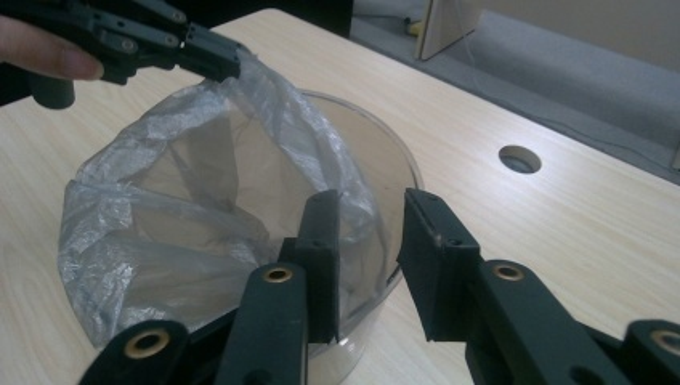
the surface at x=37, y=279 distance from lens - 30.3 cm.
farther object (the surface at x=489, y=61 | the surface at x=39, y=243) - The surface at x=489, y=61.
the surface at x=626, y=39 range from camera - 127.5 cm.
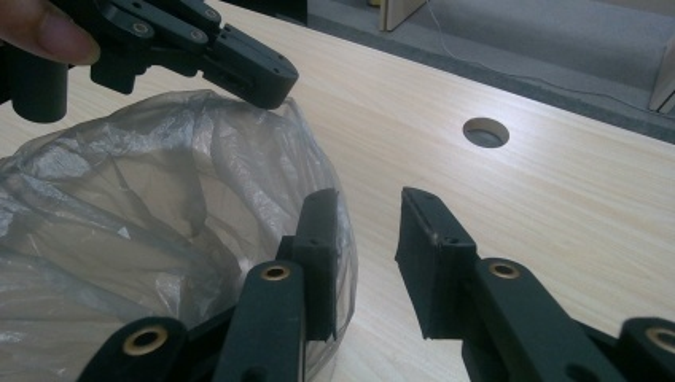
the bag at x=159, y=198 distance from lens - 16.7 cm.
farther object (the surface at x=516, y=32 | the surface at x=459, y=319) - The surface at x=516, y=32.
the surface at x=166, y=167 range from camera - 16.4 cm.
